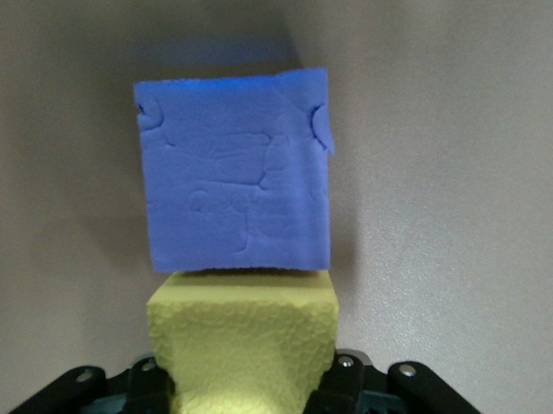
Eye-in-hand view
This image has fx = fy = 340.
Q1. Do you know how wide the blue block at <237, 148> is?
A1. 58 mm

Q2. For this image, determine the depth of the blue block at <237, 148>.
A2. 104 mm

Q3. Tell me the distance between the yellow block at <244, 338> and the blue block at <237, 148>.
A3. 59 mm

